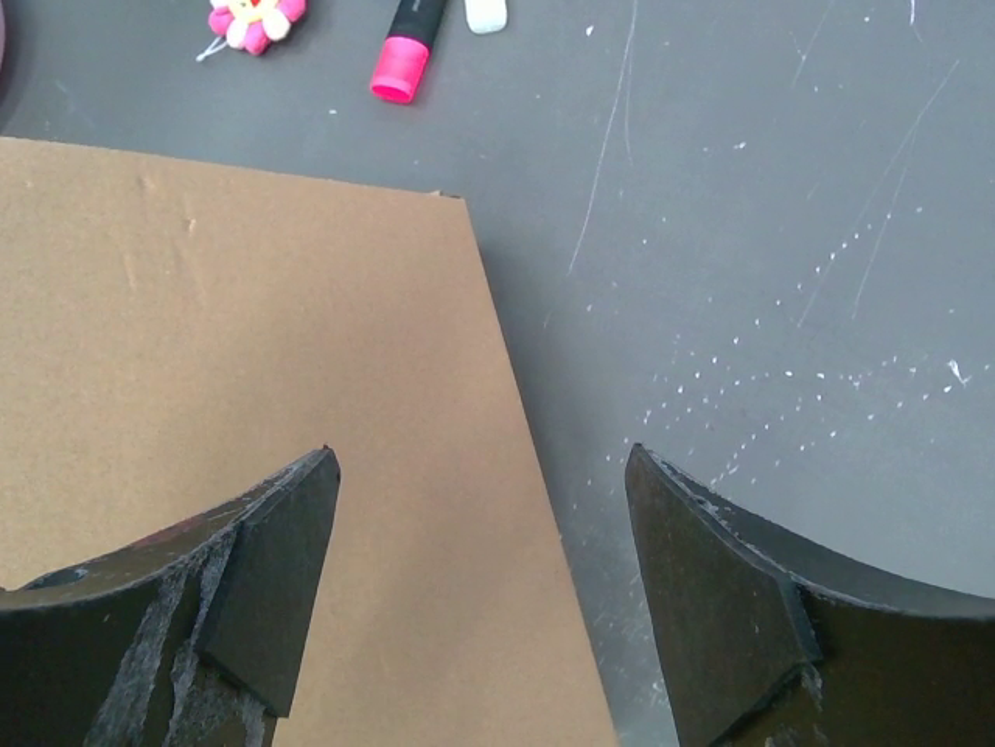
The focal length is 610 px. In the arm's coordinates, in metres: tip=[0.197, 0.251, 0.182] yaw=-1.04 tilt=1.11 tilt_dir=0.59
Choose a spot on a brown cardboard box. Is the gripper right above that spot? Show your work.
Brown cardboard box: at (209, 322)
Spot straight below the gripper: (511, 486)
Error right in the image ~ -0.089 m
Error up in the image ~ 0.045 m
Image right, in the arm's axes = (cos(yaw), sin(yaw)) = (cos(-1.04), sin(-1.04)) = (0.506, -0.862)
Image up, in the arm's axes = (-sin(yaw), cos(yaw)) = (0.862, 0.506)
Move = error right * image right + error up * image up = -0.089 * (0.506, -0.862) + 0.045 * (0.862, 0.506) = (-0.006, 0.099) m
Goal = tip + move = (0.197, 0.251) + (-0.006, 0.099) = (0.191, 0.350) m
Length of the move = sqrt((-0.006)**2 + 0.099**2) = 0.099 m
Lined up (within 0.02 m)? 0.099 >= 0.02, so no
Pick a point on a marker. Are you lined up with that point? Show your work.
Marker: at (415, 24)
Spot straight below the gripper: (511, 486)
Error right in the image ~ -0.059 m
Error up in the image ~ 0.267 m
Image right, in the arm's axes = (cos(yaw), sin(yaw)) = (cos(-1.04), sin(-1.04)) = (0.506, -0.862)
Image up, in the arm's axes = (-sin(yaw), cos(yaw)) = (0.862, 0.506)
Move = error right * image right + error up * image up = -0.059 * (0.506, -0.862) + 0.267 * (0.862, 0.506) = (0.200, 0.186) m
Goal = tip + move = (0.197, 0.251) + (0.200, 0.186) = (0.397, 0.437) m
Length of the move = sqrt(0.200**2 + 0.186**2) = 0.273 m
Lined up (within 0.02 m)? 0.273 >= 0.02, so no
